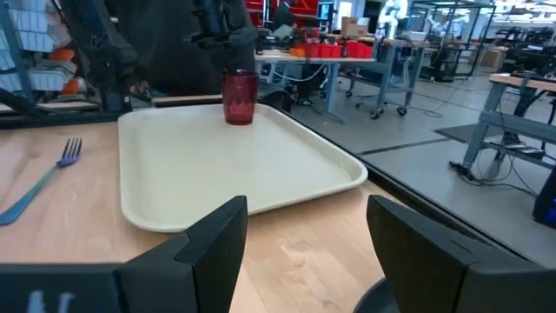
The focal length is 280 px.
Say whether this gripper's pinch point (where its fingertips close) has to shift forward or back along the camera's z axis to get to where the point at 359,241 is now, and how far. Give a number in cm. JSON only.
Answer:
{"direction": "forward", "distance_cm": 21.2}

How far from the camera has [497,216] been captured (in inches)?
72.28

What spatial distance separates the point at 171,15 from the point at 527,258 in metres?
0.83

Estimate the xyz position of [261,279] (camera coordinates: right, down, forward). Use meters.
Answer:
(-0.017, 0.114, 0.263)

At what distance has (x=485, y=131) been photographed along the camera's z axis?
226.5 centimetres

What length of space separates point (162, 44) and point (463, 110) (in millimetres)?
4528

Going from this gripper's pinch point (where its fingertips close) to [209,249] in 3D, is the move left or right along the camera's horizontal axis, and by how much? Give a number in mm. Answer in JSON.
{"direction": "left", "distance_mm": 27}

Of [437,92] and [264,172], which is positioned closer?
[264,172]

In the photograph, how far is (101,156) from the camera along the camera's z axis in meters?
0.47

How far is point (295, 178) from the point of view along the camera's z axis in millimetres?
441

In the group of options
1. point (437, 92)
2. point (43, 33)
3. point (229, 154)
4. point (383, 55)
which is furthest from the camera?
point (437, 92)

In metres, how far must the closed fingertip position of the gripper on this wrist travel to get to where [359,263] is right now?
0.21

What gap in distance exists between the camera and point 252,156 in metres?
0.51

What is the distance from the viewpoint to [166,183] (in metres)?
0.40

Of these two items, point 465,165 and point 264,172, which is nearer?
point 264,172

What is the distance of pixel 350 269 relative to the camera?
281 millimetres

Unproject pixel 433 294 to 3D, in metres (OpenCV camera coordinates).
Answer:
(0.037, 0.033, 0.067)

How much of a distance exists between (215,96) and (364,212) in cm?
61.0

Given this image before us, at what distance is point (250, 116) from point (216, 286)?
23.34 inches

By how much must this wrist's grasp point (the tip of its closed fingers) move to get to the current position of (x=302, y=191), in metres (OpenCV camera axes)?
(0.023, 0.030, 0.296)

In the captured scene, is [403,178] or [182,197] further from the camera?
[403,178]

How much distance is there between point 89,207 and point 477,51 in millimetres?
5887

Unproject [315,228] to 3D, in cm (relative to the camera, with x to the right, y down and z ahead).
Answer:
(4.4, 8.4, 33.7)

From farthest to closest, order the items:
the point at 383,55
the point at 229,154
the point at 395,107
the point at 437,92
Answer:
the point at 437,92, the point at 395,107, the point at 383,55, the point at 229,154

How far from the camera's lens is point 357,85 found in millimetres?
4713

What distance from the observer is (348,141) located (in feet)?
9.31

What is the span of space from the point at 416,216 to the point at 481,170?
2855 millimetres
